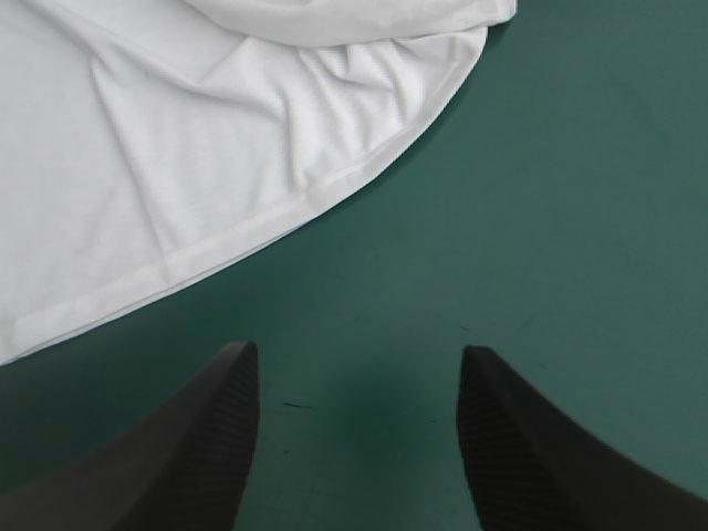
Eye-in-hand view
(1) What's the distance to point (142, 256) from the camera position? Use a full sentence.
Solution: The picture puts point (142, 256) at a depth of 13.1 in.
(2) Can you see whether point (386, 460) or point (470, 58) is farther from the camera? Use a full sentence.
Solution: Of the two, point (386, 460) and point (470, 58), the farther is point (470, 58).
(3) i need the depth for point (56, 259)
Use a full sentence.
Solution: The distance between the lens and point (56, 259) is 13.0 in.
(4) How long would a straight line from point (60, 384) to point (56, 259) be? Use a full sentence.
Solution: From point (60, 384) to point (56, 259) it is 2.9 in.
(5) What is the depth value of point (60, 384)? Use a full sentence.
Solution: From the viewpoint of this photo, point (60, 384) is 12.5 in away.
